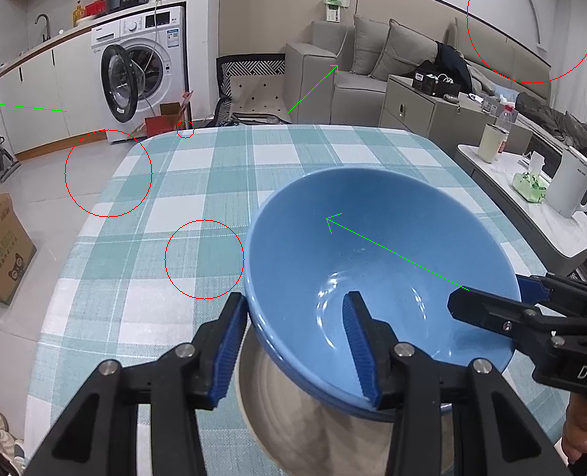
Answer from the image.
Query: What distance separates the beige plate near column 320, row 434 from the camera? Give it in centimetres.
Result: 14.9 centimetres
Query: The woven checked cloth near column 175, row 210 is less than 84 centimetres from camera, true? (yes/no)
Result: Yes
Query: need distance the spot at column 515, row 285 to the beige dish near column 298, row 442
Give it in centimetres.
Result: 17.3 centimetres
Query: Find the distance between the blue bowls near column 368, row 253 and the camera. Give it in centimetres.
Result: 20.5 centimetres
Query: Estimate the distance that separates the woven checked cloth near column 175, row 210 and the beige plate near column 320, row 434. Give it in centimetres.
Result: 31.1 centimetres
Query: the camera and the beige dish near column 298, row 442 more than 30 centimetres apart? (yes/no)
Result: No
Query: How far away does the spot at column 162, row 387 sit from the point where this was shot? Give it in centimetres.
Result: 6.0 centimetres
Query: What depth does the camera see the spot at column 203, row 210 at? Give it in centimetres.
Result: 34.0 centimetres
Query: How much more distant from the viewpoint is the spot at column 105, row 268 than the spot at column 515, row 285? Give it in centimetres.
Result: 13.2 centimetres
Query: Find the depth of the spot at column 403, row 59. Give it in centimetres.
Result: 137.8 centimetres
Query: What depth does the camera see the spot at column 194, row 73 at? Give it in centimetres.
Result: 131.3 centimetres
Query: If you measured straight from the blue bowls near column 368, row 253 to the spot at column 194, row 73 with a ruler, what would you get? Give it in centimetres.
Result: 162.6 centimetres
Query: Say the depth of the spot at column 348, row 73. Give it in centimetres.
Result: 158.5 centimetres
